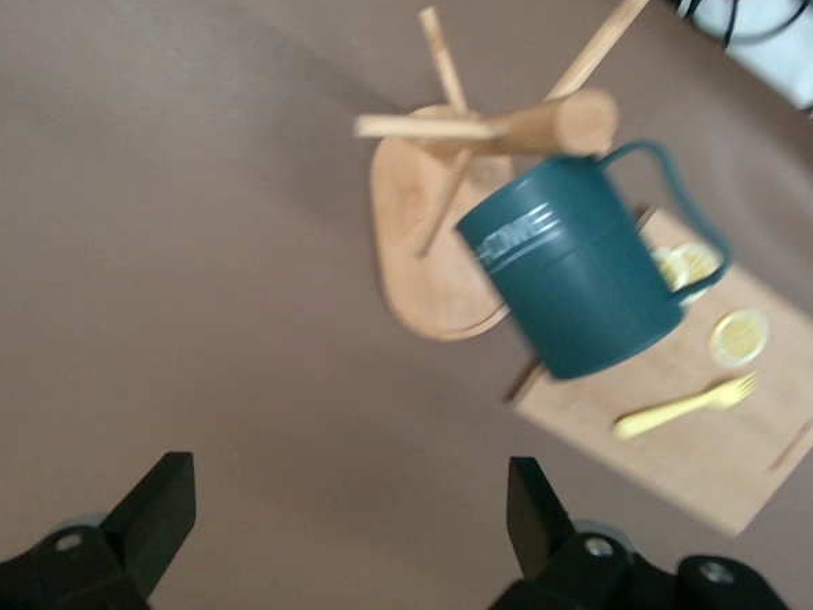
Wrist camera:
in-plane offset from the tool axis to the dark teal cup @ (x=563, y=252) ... 9 centimetres to the right; 7 centimetres up
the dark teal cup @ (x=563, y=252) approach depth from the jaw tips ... 8 centimetres
